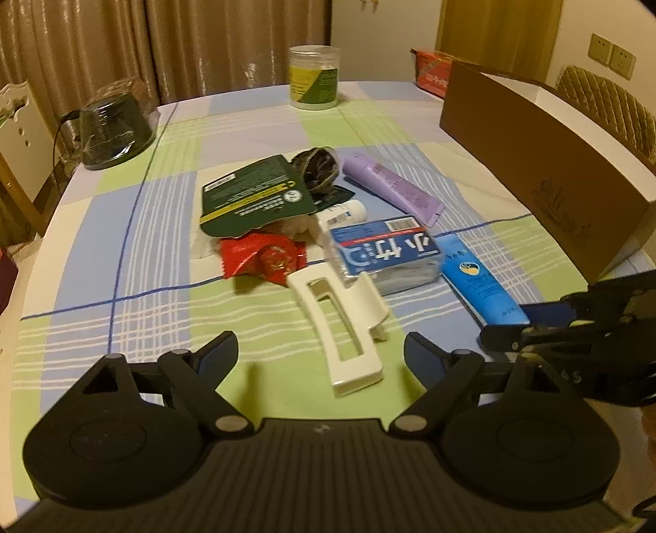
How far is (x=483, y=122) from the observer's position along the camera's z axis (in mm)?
341

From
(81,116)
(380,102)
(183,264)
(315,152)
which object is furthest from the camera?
(380,102)

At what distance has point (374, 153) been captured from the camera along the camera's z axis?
36.6 centimetres

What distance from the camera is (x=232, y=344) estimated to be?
0.129 m

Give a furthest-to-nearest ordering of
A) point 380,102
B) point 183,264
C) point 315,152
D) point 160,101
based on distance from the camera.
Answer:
point 160,101 > point 380,102 > point 315,152 > point 183,264

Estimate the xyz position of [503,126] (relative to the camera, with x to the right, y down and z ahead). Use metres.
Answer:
(0.228, -0.169, 0.308)

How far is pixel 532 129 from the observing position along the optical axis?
0.265 m

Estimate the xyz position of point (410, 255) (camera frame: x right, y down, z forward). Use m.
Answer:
(0.064, -0.004, 0.216)

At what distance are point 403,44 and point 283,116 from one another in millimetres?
568

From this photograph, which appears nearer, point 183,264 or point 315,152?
point 183,264

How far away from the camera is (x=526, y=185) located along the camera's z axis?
0.988 ft

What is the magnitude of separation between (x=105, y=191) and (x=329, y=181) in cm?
28.2

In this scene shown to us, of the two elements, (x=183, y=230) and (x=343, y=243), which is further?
(x=183, y=230)

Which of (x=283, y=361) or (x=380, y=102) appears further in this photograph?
(x=380, y=102)

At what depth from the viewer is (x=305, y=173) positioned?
0.265 m

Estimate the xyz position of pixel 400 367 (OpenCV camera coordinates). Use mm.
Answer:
(52, 69, 188)

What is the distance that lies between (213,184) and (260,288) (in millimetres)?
127

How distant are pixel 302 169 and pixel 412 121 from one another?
0.916 feet

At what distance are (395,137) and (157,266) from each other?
1.132 feet

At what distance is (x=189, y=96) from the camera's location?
1212 mm

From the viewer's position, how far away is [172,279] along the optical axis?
9.06 inches

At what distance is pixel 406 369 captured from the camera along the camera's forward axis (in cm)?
18.7

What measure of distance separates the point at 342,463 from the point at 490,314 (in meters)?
0.185
